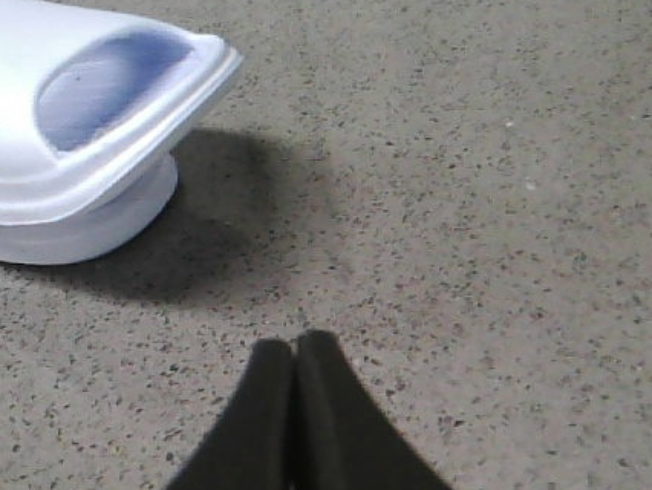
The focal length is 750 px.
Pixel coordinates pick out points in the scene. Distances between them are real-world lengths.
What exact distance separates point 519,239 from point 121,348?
5.89 inches

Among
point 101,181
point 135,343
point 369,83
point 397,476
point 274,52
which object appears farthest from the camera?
point 274,52

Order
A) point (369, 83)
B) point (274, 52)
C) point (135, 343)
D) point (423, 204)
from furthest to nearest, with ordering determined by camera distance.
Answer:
point (274, 52), point (369, 83), point (423, 204), point (135, 343)

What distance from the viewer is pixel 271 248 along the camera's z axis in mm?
294

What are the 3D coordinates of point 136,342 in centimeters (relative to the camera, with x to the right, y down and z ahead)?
(-6.8, 3.5, 27.2)

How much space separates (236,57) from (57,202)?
7.6 centimetres

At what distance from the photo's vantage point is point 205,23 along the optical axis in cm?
42.8

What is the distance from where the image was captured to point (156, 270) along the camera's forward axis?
11.61 inches

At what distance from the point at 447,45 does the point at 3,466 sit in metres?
0.27

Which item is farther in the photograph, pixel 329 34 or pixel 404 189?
pixel 329 34

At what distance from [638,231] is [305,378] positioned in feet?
0.69

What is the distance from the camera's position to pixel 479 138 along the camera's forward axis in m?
0.32

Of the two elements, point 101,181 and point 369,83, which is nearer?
point 101,181

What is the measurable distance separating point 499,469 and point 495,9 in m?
0.26

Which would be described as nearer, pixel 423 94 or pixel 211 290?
pixel 211 290

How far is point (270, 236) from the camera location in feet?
0.98

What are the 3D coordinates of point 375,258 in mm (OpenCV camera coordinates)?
(19, 5, 282)

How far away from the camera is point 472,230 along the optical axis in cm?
28.5

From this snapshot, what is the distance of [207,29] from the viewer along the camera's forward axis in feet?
1.39

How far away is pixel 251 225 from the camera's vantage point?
11.98 inches

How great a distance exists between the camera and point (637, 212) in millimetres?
280

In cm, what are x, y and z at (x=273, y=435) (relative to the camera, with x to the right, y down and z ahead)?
(-0.6, 2.1, 8.6)

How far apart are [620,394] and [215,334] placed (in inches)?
5.21
